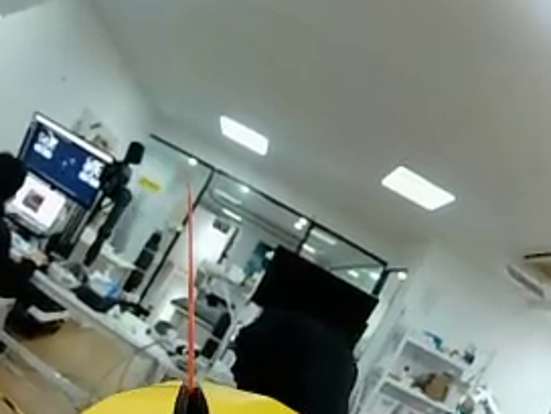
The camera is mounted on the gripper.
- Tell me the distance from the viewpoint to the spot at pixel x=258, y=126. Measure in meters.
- Approximately 4.479 m.
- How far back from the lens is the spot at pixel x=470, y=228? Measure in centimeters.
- Approximately 391.2 cm.
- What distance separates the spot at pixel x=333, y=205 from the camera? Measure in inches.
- Approximately 231.4 in.
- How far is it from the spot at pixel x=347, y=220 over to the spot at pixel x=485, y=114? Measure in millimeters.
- Approximately 3896 mm.
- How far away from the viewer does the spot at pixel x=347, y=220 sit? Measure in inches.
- Approximately 239.4 in.
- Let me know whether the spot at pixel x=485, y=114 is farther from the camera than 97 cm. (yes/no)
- Yes.
